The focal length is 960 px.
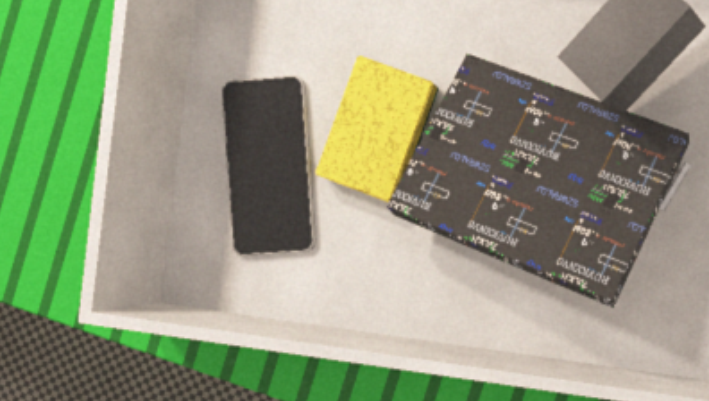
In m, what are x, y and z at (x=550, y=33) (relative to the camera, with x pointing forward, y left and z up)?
(0.826, -0.170, 0.146)

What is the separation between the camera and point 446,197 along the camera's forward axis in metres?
0.782

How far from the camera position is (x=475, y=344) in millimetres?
832

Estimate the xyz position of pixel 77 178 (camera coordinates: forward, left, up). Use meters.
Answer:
(0.939, 0.251, 0.019)

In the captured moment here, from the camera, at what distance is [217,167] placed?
35.47 inches

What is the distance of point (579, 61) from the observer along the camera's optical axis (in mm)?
701

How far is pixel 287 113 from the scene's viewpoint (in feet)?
2.877

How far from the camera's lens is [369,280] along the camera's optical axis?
2.819ft

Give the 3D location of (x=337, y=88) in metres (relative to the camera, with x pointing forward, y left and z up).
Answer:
(0.874, 0.014, 0.099)

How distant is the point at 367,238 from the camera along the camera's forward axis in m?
0.861

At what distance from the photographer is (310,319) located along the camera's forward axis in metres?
0.872

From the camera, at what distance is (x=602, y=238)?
72.8cm
